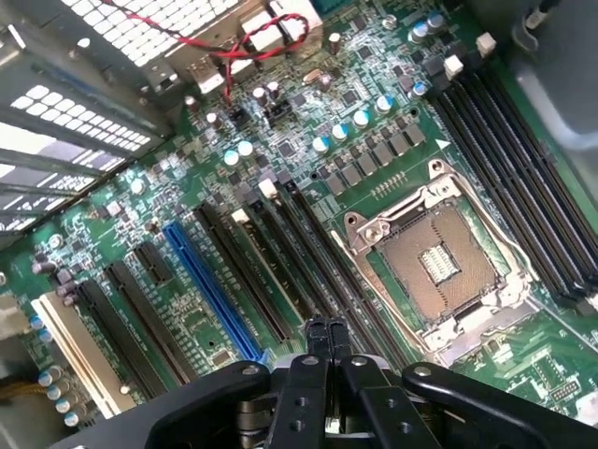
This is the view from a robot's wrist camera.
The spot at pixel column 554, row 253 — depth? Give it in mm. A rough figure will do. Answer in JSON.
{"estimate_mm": 201}
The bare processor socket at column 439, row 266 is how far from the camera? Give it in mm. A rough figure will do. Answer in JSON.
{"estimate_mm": 207}
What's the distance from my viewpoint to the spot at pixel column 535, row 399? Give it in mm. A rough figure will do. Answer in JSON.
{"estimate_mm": 208}
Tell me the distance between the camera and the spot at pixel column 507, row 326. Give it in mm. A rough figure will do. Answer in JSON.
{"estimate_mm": 192}
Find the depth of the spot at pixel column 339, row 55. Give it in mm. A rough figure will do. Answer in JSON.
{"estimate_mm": 207}
